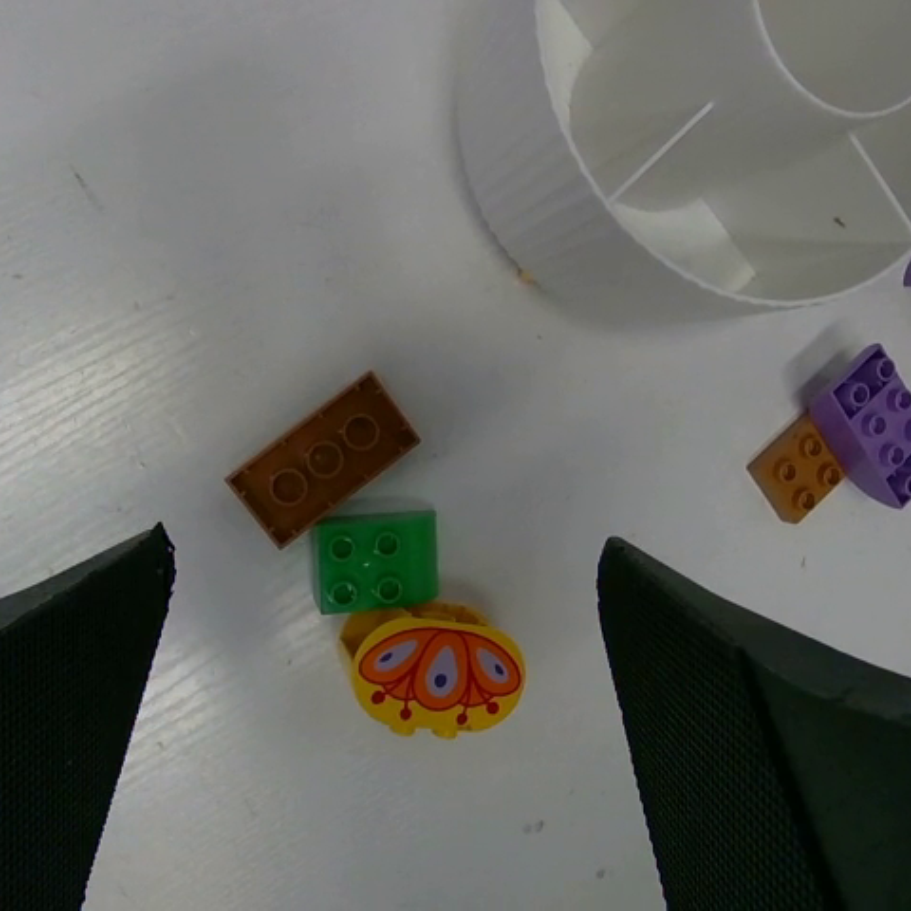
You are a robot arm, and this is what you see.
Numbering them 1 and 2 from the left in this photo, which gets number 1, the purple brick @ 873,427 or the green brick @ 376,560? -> the green brick
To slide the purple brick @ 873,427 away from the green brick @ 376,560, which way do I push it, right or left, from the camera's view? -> right
